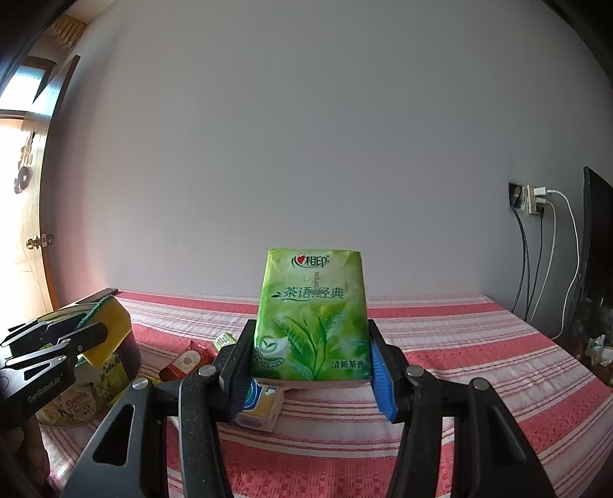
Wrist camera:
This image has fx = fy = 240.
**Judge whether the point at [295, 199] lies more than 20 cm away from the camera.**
Yes.

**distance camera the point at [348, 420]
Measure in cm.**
20.6 cm.

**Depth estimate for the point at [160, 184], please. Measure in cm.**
52.7 cm.

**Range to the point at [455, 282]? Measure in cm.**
52.0 cm.

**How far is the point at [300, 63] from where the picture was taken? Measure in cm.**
40.1 cm.

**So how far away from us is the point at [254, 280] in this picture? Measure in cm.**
57.1 cm.

